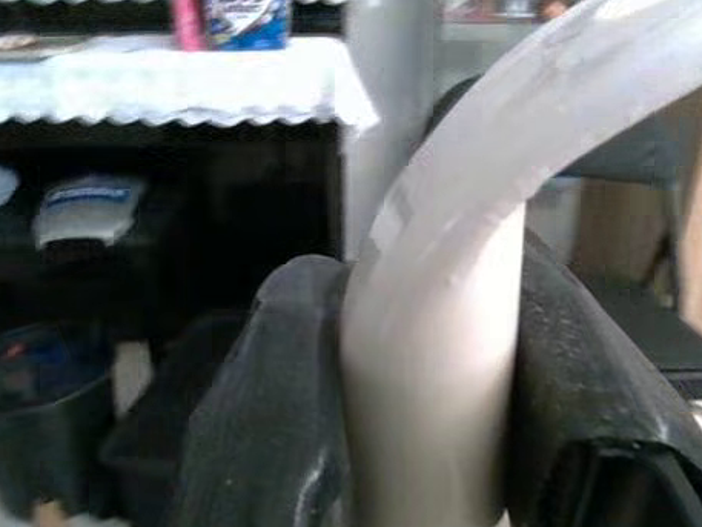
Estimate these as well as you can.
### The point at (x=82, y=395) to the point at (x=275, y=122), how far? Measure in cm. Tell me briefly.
Close to 51.9 cm.

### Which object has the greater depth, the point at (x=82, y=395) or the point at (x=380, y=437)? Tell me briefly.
That would be the point at (x=82, y=395).

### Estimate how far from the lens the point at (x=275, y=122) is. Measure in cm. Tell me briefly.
About 100.3 cm from the camera.

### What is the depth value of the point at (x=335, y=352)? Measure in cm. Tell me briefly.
7.2 cm.

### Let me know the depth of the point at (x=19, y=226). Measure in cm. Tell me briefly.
103.7 cm.

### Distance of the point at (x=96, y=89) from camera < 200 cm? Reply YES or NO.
YES

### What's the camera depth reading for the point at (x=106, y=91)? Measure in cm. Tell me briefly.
Maybe 97.6 cm.

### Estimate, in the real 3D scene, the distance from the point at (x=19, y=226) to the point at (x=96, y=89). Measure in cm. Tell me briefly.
Somewhere around 27.1 cm.

